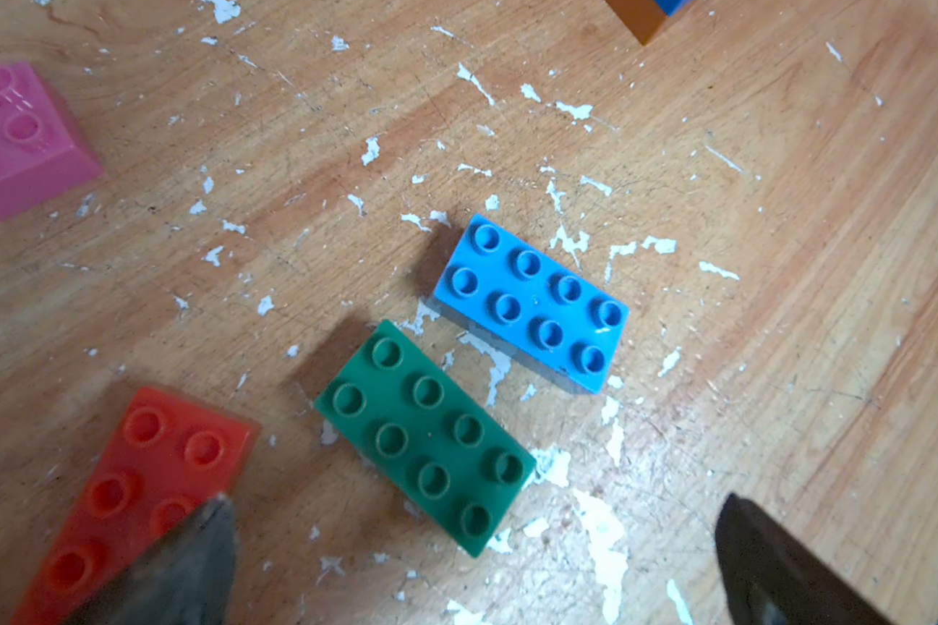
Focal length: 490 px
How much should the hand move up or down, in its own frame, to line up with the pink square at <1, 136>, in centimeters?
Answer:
Up 5.2 centimeters.
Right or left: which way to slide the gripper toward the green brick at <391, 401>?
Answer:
Left.
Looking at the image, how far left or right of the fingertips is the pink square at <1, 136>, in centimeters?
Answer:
Left 13.5 centimeters.
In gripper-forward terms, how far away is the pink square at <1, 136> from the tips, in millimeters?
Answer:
~77 millimeters.
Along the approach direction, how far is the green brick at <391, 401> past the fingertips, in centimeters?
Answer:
~4.9 centimeters.
